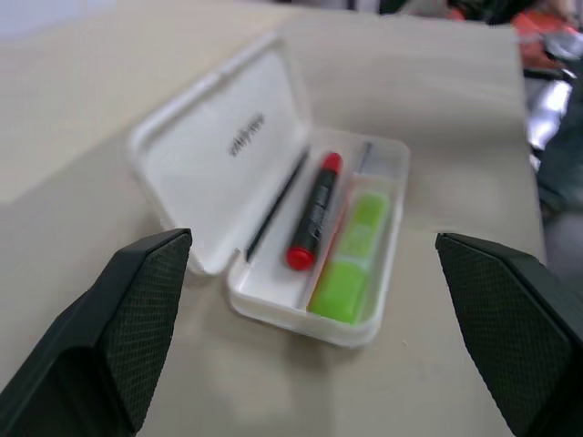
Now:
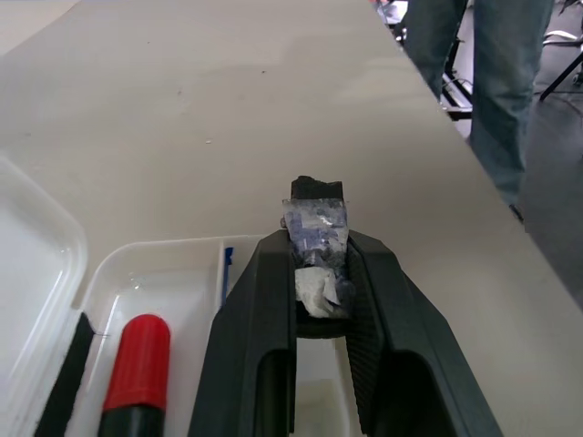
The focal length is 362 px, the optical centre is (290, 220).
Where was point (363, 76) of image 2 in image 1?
[478, 89]
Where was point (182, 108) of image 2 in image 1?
[360, 86]
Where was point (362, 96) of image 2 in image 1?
[471, 100]
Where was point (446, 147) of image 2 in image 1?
[509, 134]
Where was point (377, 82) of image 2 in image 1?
[486, 94]
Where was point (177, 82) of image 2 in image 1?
[359, 72]
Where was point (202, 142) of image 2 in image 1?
[368, 104]
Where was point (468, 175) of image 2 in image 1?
[512, 148]
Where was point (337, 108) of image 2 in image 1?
[451, 103]
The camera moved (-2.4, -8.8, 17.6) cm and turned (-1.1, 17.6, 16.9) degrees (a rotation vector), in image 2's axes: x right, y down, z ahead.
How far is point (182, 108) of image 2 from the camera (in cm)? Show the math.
Match in image 1: (360, 86)
Lens distortion: small
With the camera's turn undone = (360, 86) rotated by (1.1, -17.6, -16.9) degrees = (206, 79)
Shift in y = 79 - 108 = -29 px
Pixels from centre = 79 - 220 = -141 px
Depth = (focal length · move down - pixels from centre · move ahead) / shift = (362 · (-8.8) - (-141) · 17.6) / (-29) = (-3185.6 - (-2481.6)) / (-29) = -704 / (-29) = 24.3 cm
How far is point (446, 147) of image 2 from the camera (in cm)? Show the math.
Match in image 1: (509, 134)
Lens distortion: small
With the camera's turn undone = (509, 134) rotated by (1.1, -17.6, -16.9) degrees = (349, 98)
Shift in x = 349 - 446 = -97 px
Pixels from centre = 349 - 290 = 59 px
Depth = (focal length · move right - pixels from centre · move ahead) / shift = (362 · (-2.4) - 59 · 17.6) / (-97) = (-868.8 - 1038.4) / (-97) = -1907.2 / (-97) = 19.7 cm
